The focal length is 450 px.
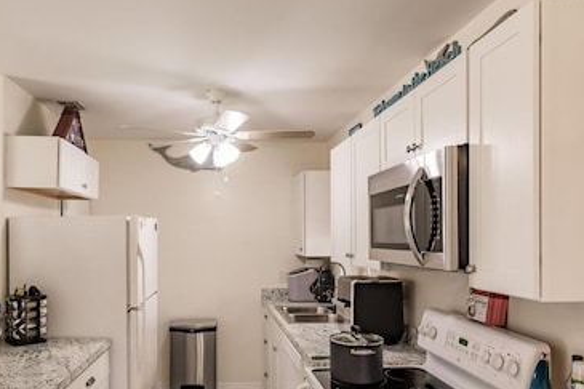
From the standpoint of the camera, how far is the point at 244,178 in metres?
4.42

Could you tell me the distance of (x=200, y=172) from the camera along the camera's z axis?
4.36 m

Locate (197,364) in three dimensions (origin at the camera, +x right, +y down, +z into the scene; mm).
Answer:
(-876, 1567, 3875)

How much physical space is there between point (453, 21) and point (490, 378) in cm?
154

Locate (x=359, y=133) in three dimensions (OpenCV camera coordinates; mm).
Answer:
(370, -335, 2713)

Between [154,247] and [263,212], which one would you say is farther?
[263,212]

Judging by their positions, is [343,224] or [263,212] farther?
[263,212]

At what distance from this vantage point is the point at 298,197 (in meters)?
4.19

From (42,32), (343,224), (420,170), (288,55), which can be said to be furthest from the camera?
(343,224)

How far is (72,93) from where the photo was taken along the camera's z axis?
2890 millimetres

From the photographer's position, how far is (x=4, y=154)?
8.32 feet

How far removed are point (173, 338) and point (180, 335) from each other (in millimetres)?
73

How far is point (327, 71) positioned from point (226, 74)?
58 cm

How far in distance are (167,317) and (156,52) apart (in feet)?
8.94

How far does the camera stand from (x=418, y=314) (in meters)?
2.60

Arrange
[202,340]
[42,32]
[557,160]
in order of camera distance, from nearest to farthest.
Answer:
[557,160]
[42,32]
[202,340]

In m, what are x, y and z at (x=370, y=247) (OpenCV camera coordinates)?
(0.38, 0.27, 2.26)

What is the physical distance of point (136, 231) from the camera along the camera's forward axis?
265cm

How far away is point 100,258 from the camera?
2.56 m

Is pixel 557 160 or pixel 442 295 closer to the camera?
pixel 557 160

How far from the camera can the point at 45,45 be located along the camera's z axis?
2.20m

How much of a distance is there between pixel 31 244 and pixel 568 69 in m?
2.68

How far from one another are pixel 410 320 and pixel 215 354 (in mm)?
2035
